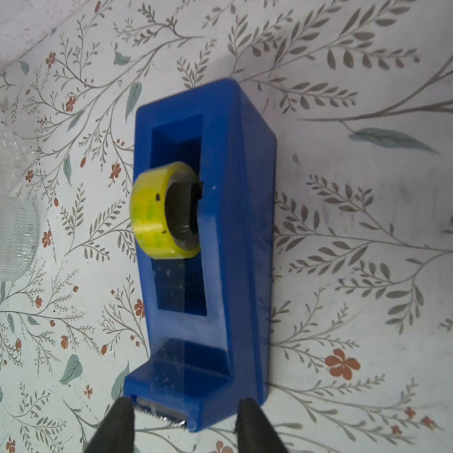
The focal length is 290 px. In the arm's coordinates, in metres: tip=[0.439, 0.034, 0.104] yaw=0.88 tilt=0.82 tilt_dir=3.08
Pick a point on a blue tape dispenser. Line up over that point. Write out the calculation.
Blue tape dispenser: at (222, 265)
Going straight down, the gripper lands at: (251, 378)
Gap right in the image: about 0.000 m
Gap up in the image: about 0.049 m
Image right, in the arm's axes = (cos(yaw), sin(yaw)) = (cos(0.88), sin(0.88)) = (0.637, 0.771)
Image up, in the arm's axes = (-sin(yaw), cos(yaw)) = (-0.771, 0.637)
Move = gap right * image right + gap up * image up = 0.000 * (0.637, 0.771) + 0.049 * (-0.771, 0.637) = (-0.038, 0.031) m
New position = tip + move = (0.439, 0.034) + (-0.038, 0.031) = (0.401, 0.065) m
Distance to move = sqrt((-0.038)^2 + 0.031^2) = 0.049 m
Lined up already (within 0.02 m)? 0.049 >= 0.02, so no
